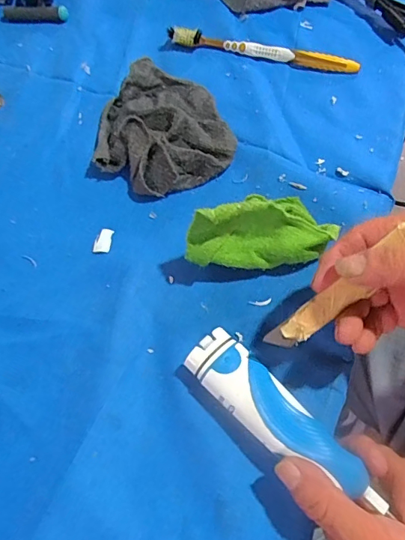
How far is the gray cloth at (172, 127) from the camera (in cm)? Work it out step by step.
Opposite edges: (108, 102), (223, 173)
Real size across the line of sight ≈ 11.8 cm
Size in the image = √((223 − 108)² + (173 − 102)²) = 135 px
Focal length ≈ 450 px
Distance from the camera = focal length × real size / size in the image = 450 × 11.8 / 135 = 39.3 cm
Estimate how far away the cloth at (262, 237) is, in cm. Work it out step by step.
Opposite edges: (187, 233), (339, 233)
Real size across the line of sight ≈ 11.0 cm
Size in the image = 339 − 187 = 152 px
Distance from the camera = focal length × real size / size in the image = 450 × 11.0 / 152 = 32.6 cm
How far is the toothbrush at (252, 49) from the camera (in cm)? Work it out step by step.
Opposite edges: (167, 34), (360, 69)
Real size across the line of sight ≈ 19.0 cm
Size in the image = √((360 − 167)² + (69 − 34)²) = 196 px
Distance from the camera = focal length × real size / size in the image = 450 × 19.0 / 196 = 43.6 cm
